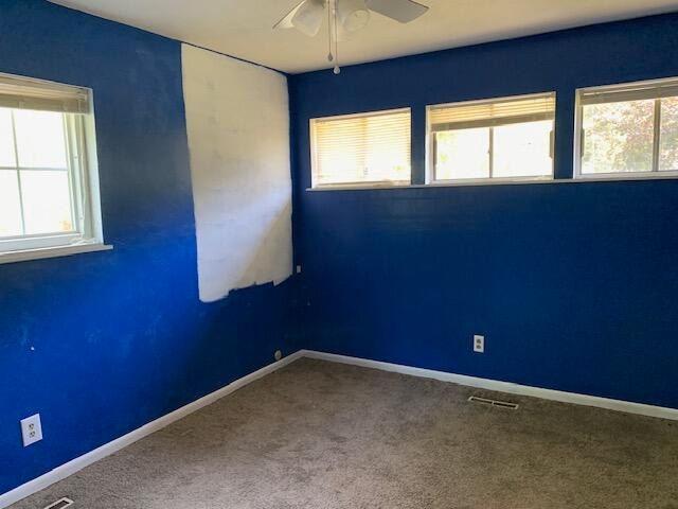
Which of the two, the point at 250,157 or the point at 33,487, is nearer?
the point at 33,487

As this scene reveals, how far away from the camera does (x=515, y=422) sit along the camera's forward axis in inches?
118

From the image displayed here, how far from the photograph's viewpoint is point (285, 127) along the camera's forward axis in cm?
405

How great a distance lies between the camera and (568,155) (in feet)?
10.3

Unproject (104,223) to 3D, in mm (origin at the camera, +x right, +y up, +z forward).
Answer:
(-1260, 168, 2703)

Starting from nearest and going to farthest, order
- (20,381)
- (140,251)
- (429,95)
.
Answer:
1. (20,381)
2. (140,251)
3. (429,95)

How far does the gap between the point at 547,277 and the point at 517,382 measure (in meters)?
0.76

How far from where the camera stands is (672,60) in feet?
9.23

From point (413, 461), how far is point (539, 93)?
234cm

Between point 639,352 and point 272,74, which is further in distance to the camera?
point 272,74

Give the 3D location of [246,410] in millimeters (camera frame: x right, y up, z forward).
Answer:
(-599, -1009, 3252)

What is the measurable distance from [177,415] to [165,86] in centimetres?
201

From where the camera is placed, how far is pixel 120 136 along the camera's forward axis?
2758 mm

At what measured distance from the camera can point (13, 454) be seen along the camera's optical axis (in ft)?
7.66

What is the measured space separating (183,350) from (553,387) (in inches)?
95.5

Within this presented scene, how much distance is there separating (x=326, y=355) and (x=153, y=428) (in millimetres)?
1598

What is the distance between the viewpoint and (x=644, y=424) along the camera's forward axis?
293 centimetres

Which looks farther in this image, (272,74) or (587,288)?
(272,74)

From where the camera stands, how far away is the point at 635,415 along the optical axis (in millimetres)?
3059

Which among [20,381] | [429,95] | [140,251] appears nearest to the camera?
[20,381]

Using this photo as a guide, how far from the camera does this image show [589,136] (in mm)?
3115

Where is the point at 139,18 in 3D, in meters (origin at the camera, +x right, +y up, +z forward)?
(-1.06, 1.25, 2.67)

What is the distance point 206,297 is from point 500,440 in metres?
2.02
